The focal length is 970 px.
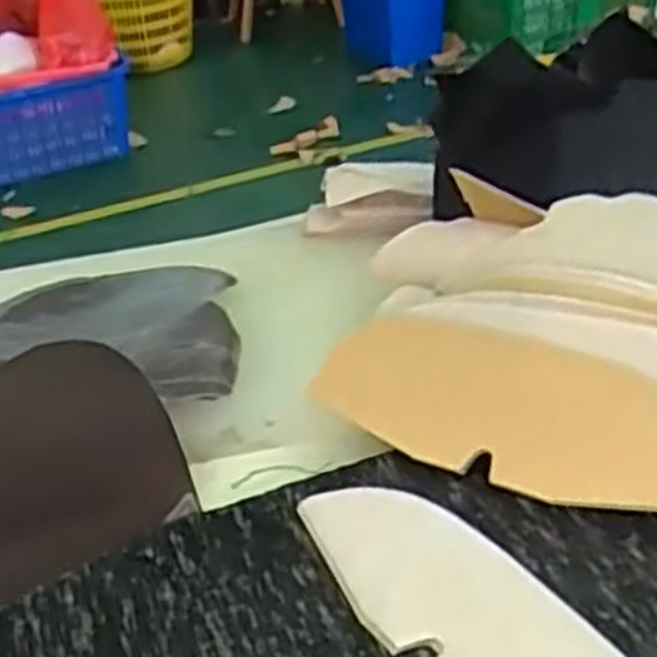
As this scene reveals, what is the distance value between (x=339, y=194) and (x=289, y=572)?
0.29 m

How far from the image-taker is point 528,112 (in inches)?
21.61

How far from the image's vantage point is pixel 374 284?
0.53 m

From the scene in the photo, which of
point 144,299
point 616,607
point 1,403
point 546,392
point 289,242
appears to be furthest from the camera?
point 289,242

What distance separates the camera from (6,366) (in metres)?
0.48

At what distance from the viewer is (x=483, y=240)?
50.8 cm

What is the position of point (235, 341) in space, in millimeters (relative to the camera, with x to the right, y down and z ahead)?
(-49, 7, 510)

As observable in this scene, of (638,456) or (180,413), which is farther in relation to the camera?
(180,413)

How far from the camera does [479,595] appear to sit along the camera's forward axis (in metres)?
0.36

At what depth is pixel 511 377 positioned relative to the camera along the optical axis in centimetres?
42.9

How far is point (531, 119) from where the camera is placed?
1.801 ft

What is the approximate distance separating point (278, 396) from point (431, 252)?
117mm

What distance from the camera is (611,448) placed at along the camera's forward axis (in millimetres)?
401

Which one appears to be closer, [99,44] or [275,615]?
[275,615]

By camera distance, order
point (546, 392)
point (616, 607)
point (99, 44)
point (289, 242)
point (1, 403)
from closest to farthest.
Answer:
point (616, 607), point (546, 392), point (1, 403), point (289, 242), point (99, 44)

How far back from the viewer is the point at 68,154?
2.80 meters

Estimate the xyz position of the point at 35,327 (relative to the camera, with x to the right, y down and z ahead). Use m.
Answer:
(-0.156, -0.001, 0.508)

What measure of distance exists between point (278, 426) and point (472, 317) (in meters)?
0.10

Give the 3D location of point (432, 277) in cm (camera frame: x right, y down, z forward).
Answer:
(5.3, -2.7, 50.8)

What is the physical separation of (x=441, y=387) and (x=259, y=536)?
0.11 metres

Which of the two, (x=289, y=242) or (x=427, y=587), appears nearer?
(x=427, y=587)

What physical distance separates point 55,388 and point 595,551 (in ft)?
0.84

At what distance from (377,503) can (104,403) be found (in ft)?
0.47
